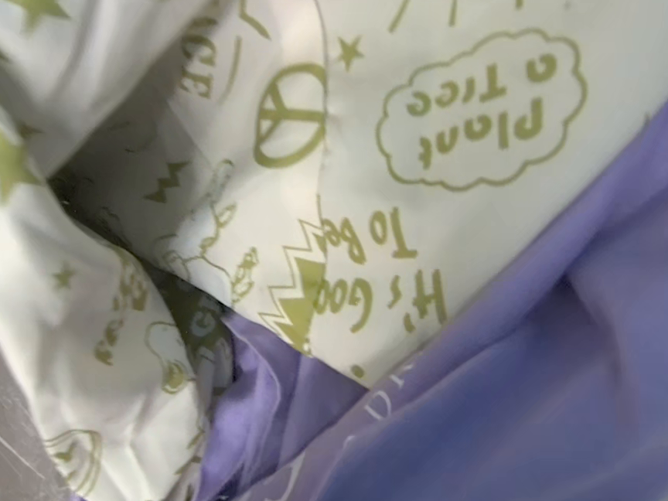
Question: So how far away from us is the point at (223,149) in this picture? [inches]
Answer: Somewhere near 6.4 in.

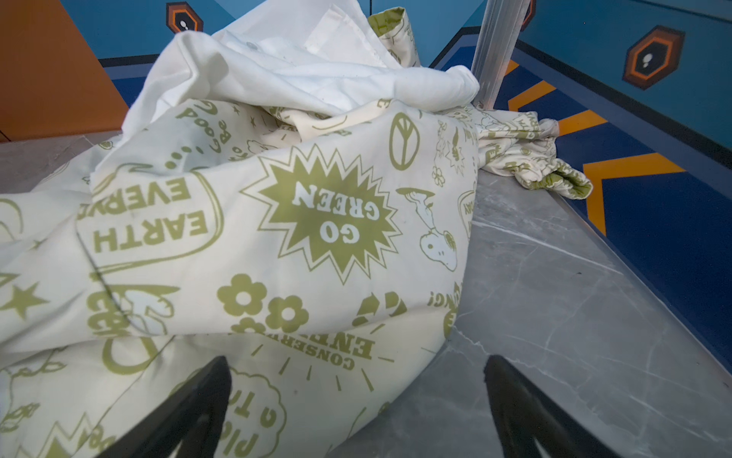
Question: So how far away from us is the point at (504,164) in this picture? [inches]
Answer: Somewhere near 11.0 in.

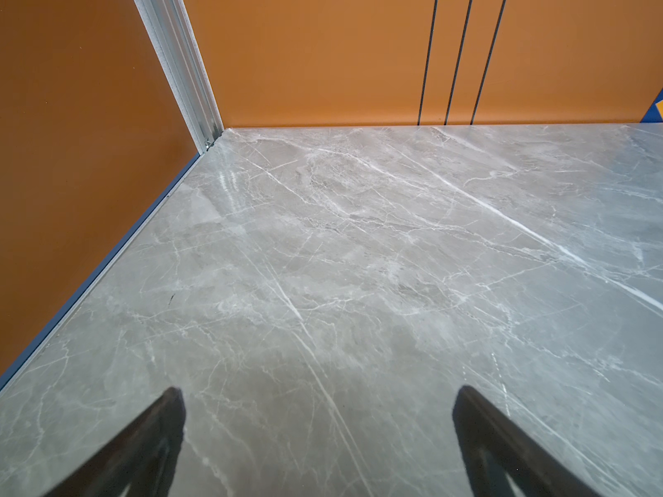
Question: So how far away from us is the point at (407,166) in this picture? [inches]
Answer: Somewhere near 12.5 in.

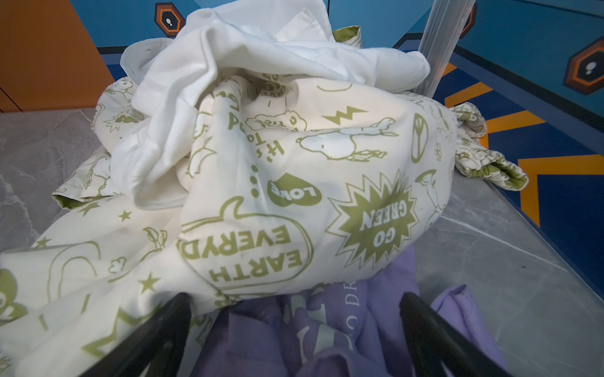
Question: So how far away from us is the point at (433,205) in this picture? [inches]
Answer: Somewhere near 6.3 in.

